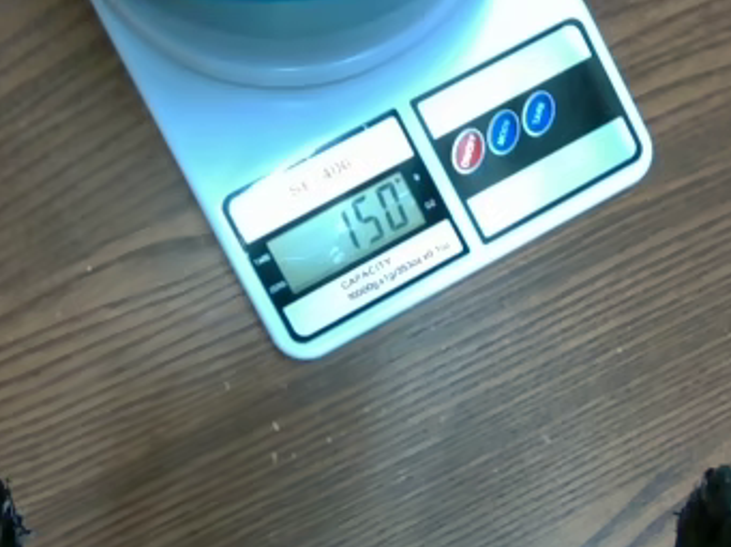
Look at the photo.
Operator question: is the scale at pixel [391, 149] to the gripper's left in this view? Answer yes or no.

No

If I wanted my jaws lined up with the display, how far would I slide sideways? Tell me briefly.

0.5 centimeters to the right.

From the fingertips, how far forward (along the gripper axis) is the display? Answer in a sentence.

The display is 15.1 centimeters ahead.

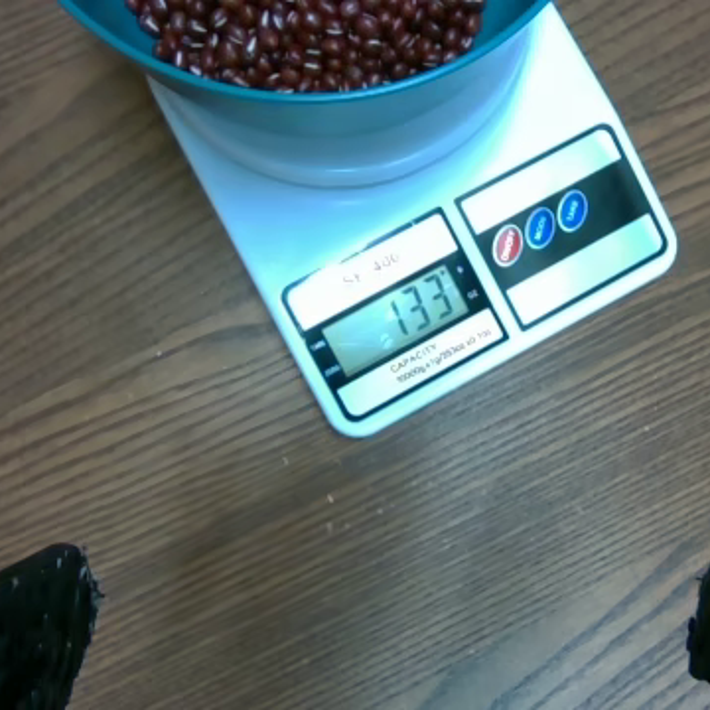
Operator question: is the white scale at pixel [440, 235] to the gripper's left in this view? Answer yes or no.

No

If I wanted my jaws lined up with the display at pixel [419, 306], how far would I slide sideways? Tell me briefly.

0.5 centimeters to the right.

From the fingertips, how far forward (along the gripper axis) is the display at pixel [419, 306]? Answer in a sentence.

The display at pixel [419, 306] is 15.1 centimeters ahead.

